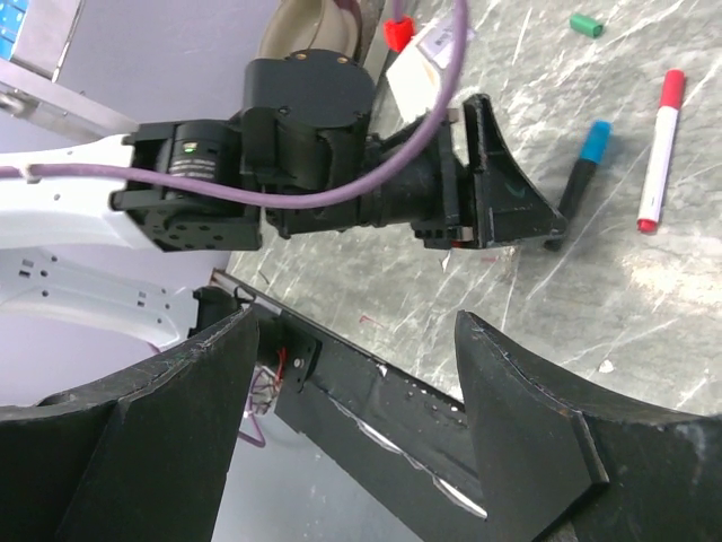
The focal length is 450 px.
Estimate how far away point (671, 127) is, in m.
0.317
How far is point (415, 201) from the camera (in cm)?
29.9
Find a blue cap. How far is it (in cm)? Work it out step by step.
Location: (592, 151)
Edge pixels: (589, 160), (603, 121)
Size in pixels = sqrt((603 - 589)^2 + (160 - 121)^2) = 41 px
Physical size ≈ 3.4 cm
Depth = focal length * physical size / size in pixels = 450 * 3.4 / 41 = 37.3 cm
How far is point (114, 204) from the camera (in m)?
0.264
